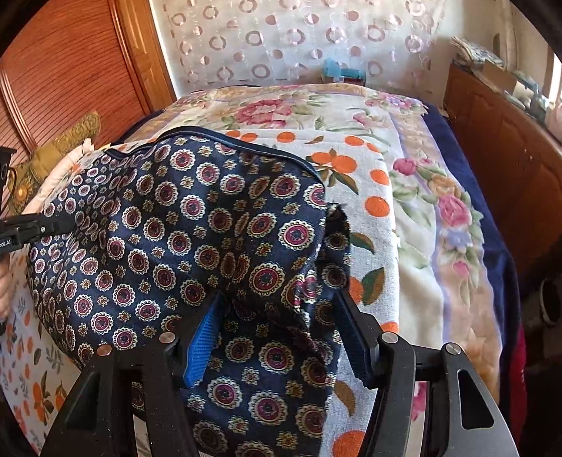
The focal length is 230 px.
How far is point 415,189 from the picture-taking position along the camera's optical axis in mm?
553

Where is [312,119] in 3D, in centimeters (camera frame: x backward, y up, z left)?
(-82.5, 42.1, -12.1)

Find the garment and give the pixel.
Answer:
[191,220]

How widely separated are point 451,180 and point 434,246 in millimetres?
295

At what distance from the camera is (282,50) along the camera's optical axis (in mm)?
1417

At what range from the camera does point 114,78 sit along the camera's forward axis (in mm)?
731

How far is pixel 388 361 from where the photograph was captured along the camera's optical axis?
6.7 cm

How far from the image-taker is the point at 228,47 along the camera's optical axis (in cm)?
143.8

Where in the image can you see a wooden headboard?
(58,79)

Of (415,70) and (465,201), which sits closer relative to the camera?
(465,201)

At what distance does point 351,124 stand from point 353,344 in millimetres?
868

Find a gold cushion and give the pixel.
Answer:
(73, 135)

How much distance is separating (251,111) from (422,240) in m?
0.839

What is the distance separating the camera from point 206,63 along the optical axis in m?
1.572

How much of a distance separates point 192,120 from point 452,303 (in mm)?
1134

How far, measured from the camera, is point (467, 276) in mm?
385

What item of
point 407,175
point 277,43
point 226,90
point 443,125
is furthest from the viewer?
point 277,43

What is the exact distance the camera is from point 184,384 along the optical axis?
0.060 m

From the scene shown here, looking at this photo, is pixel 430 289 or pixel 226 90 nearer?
pixel 430 289

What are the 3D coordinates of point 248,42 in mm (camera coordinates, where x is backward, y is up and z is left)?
(-1390, 1475, 251)
